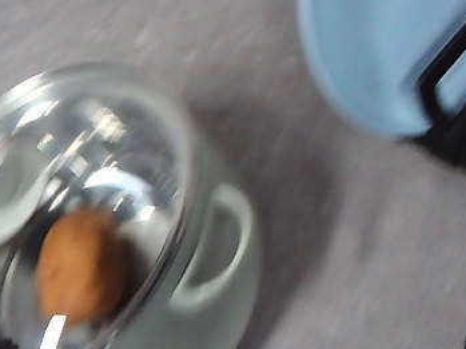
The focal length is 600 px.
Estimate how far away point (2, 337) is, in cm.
45.1
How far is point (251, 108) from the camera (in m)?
0.55
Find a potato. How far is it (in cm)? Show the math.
Location: (83, 253)
Edges: (75, 212), (86, 322)
Size in the image = sqrt((86 - 75)^2 + (322 - 212)^2) = 111 px
Actual size ≈ 8.1 cm
Depth = focal length * actual size / size in the image = 600 * 8.1 / 111 = 43.8 cm
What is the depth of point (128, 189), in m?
0.49
